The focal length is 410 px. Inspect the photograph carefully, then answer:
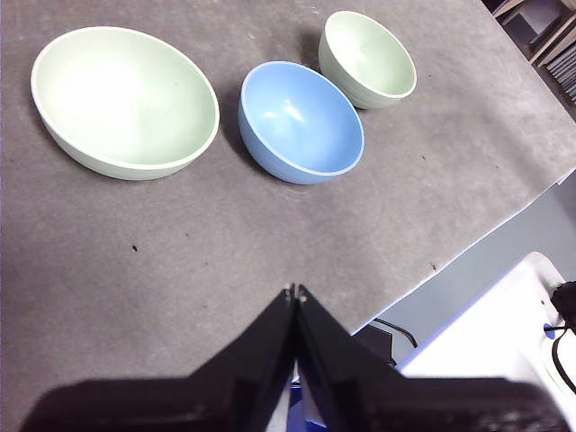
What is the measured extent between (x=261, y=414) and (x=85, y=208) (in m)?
0.29

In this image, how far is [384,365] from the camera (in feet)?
0.27

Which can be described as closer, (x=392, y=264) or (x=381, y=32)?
(x=392, y=264)

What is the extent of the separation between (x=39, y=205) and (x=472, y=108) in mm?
647

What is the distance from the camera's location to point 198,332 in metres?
0.32

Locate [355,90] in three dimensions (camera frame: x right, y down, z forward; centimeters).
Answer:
(7.3, -15.1, 48.9)

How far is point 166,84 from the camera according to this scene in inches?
14.94

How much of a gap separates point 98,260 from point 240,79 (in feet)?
0.86

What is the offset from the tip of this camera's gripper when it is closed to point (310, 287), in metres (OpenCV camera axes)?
(0.015, 0.040, 0.254)

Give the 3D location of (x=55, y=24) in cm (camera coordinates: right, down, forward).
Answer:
(-22.7, -18.3, 38.9)

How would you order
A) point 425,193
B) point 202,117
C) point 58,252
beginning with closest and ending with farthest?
point 58,252
point 202,117
point 425,193

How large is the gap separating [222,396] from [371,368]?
0.04 m

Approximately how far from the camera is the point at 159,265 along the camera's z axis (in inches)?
12.97

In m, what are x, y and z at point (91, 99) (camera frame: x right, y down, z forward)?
(-0.177, -0.102, 0.357)

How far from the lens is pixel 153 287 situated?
1.049 feet

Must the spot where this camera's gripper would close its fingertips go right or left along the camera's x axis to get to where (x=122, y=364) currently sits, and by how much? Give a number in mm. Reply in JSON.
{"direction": "left", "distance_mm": 120}

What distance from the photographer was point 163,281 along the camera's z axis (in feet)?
1.07

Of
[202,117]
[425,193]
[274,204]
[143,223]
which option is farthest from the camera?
[425,193]

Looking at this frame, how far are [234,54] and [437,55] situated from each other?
410 mm

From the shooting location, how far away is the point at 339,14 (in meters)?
0.54

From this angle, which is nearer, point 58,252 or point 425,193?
point 58,252

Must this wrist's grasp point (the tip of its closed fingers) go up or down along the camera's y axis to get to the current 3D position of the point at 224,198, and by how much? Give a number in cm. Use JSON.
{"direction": "up", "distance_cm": 4.4}

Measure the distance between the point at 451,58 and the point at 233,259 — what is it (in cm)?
60.0

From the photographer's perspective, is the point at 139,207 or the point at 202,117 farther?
the point at 202,117

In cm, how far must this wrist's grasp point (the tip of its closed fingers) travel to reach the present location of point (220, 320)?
21.6

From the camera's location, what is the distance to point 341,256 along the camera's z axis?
420mm

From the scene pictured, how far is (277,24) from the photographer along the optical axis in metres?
0.55
